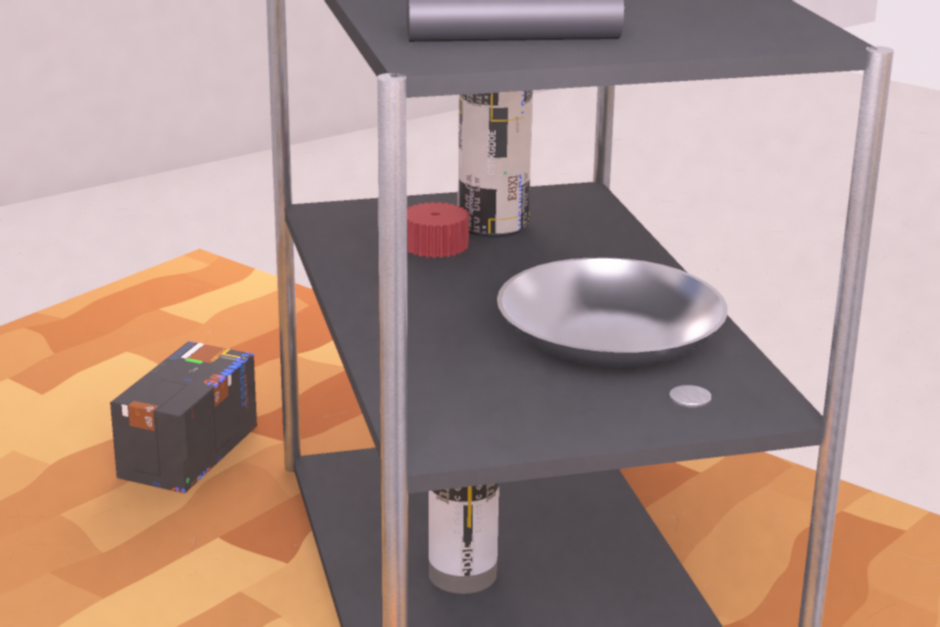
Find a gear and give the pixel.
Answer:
(437, 229)

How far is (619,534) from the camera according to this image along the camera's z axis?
1.229 meters

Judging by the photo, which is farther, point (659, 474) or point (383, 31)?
point (659, 474)

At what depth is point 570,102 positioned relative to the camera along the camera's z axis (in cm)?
537.3

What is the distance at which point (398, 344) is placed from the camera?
2.709 ft

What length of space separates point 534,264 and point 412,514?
23.9 cm

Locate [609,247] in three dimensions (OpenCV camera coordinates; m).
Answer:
(0.101, -0.048, 1.168)

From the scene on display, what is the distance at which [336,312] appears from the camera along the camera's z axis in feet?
3.476

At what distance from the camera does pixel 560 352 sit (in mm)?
961

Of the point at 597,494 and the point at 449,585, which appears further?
the point at 597,494

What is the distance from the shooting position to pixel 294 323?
1.276 meters

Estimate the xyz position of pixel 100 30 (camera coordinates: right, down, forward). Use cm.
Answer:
(-101.3, -77.4, 442.5)

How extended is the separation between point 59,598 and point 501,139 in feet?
1.500

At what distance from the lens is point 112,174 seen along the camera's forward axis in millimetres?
4598

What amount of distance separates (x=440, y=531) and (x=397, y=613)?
0.811ft

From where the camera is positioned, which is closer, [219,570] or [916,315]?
[219,570]

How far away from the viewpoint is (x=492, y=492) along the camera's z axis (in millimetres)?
1131

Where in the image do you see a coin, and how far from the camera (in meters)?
[690,396], 0.953 meters

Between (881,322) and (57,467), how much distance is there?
9.213ft
